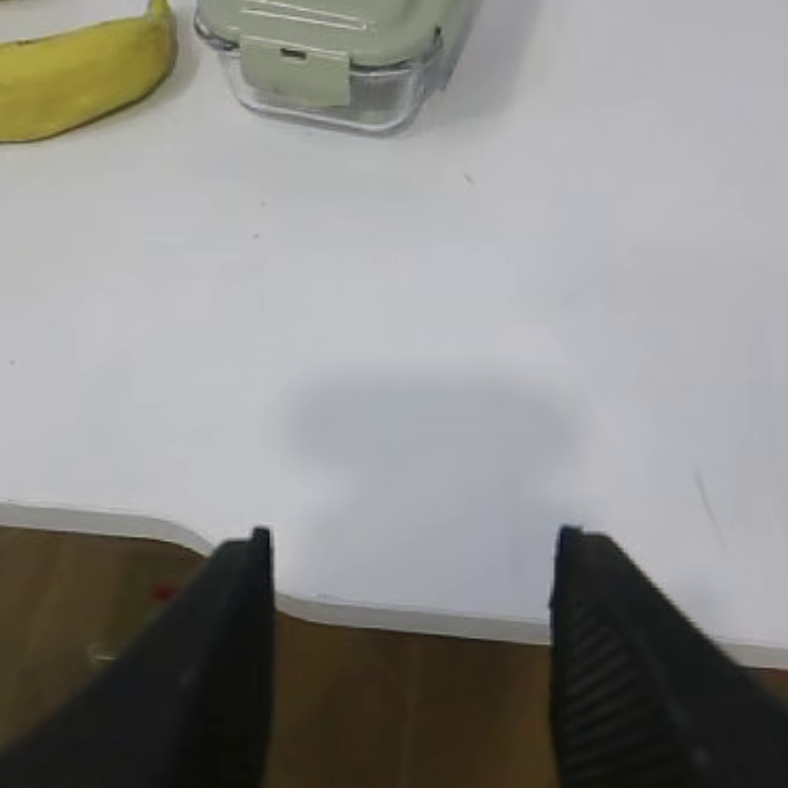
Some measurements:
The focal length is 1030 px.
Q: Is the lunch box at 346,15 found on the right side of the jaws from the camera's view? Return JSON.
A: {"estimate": false}
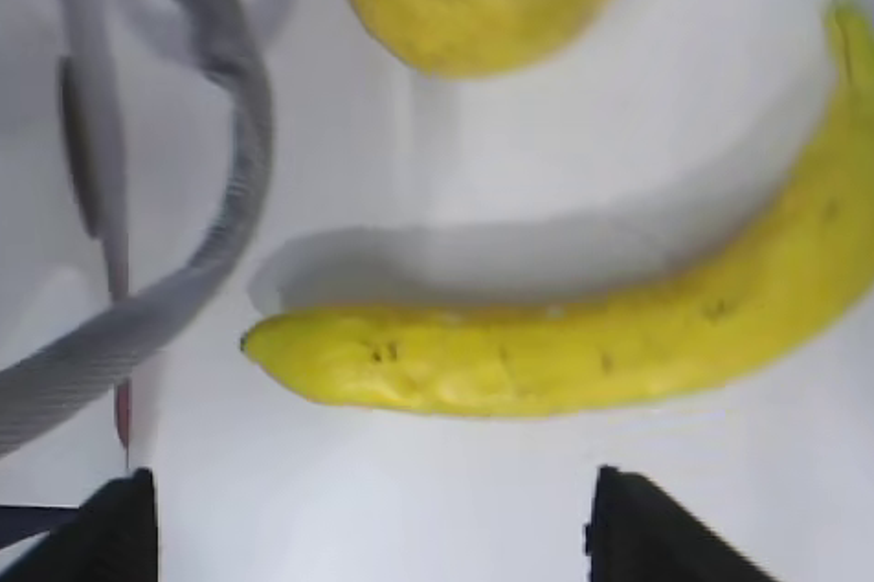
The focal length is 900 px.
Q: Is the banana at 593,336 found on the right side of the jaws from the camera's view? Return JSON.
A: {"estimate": true}
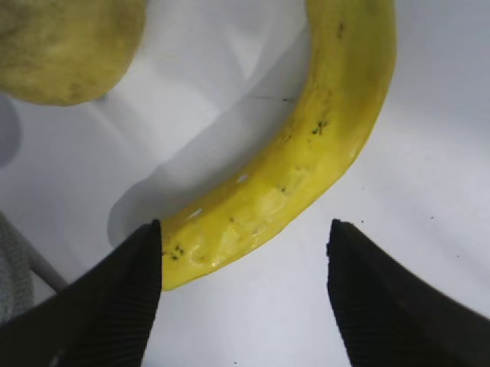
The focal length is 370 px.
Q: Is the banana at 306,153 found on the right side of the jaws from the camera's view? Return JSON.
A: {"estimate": true}
